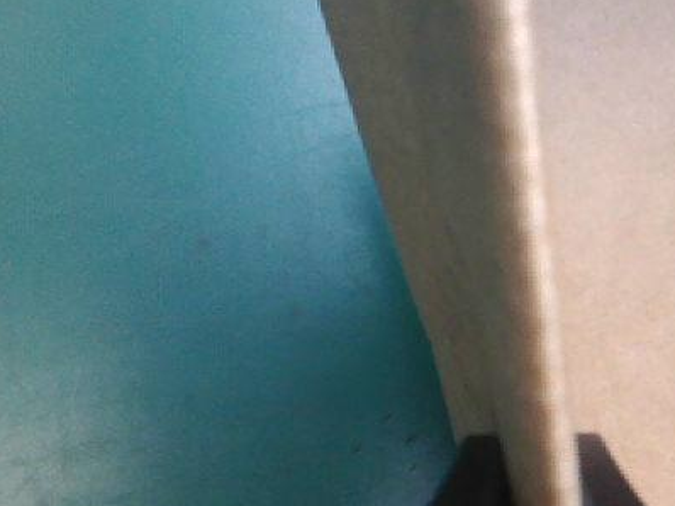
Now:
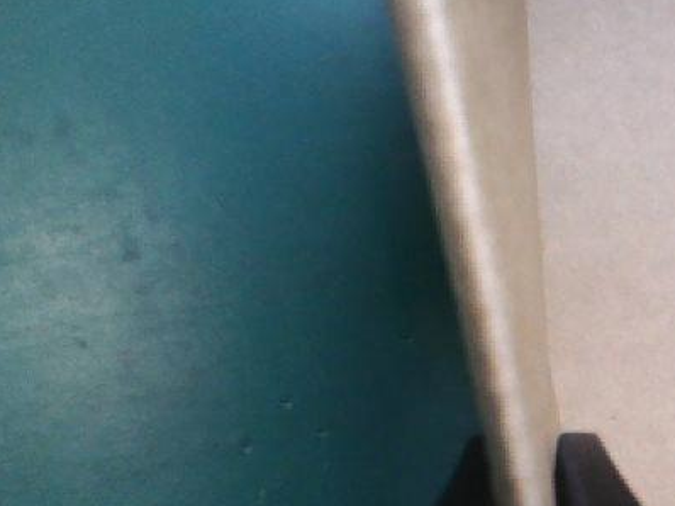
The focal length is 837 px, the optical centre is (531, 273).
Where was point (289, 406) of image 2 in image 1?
[378, 425]
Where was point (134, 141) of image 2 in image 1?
[296, 243]
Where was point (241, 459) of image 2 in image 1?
[342, 464]
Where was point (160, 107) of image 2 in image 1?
[314, 223]
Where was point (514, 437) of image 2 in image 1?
moved
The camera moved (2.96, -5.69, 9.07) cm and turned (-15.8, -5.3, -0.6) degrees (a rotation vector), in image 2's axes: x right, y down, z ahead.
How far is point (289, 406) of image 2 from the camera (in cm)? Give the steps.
Same point in image 1: (378, 425)
Lens distortion: small
With the camera's turn undone = (378, 425) rotated by (15.8, 5.3, 0.6) degrees = (458, 191)
Shift in y = 191 - 406 = -215 px
Pixels from centre = 191 - 273 = -82 px
Depth = (focal length * move down - pixels from centre * move ahead) / shift = (837 * (-5.69) - (-82) * 9.07) / (-215) = (-4762.53 - (-743.74)) / (-215) = -4018.79 / (-215) = 18.7 cm
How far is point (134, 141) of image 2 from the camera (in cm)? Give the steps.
Same point in image 1: (296, 243)
Lens distortion: small
With the camera's turn undone = (296, 243) rotated by (15.8, 5.3, 0.6) degrees = (370, 4)
Shift in x = 370 - 134 = 236 px
Pixels from centre = 370 - 531 = -161 px
Depth = (focal length * move right - pixels from centre * move ahead) / shift = (837 * 2.96 - (-161) * 9.07) / 236 = (2477.52 - (-1460.27)) / 236 = 3937.79 / 236 = 16.7 cm
